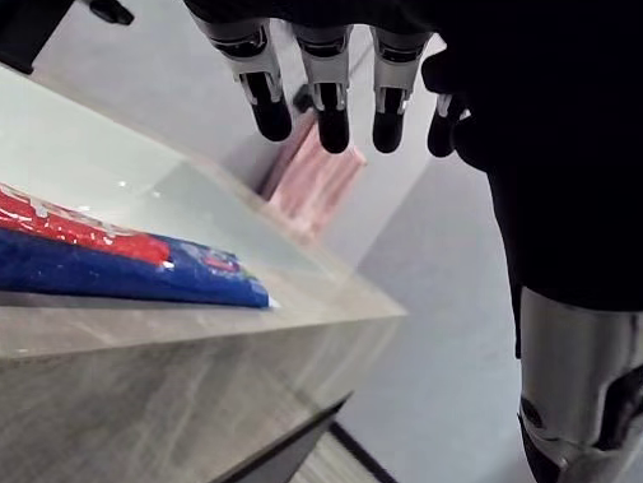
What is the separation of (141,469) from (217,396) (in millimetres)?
40

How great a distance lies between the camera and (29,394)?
10.5 cm

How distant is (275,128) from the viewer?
16.8cm

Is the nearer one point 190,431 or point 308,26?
point 308,26

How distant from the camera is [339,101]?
170 millimetres

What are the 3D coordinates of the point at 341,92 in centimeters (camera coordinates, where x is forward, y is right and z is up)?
(16.7, 0.9, 6.5)

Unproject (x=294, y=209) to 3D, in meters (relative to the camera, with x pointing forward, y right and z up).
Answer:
(0.984, -0.064, 0.081)

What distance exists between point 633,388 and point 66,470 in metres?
0.161

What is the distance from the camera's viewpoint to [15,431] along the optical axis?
108mm

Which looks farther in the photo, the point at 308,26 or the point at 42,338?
the point at 42,338

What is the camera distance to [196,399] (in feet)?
0.593

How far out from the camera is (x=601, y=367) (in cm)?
6.7

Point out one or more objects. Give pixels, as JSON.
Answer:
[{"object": "toothpaste", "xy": [73, 256]}]

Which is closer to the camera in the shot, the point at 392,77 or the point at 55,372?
the point at 55,372

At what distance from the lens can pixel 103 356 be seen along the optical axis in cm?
11.9

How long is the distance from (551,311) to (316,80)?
12.8cm

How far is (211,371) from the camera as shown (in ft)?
0.581

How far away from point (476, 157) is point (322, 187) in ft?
3.165
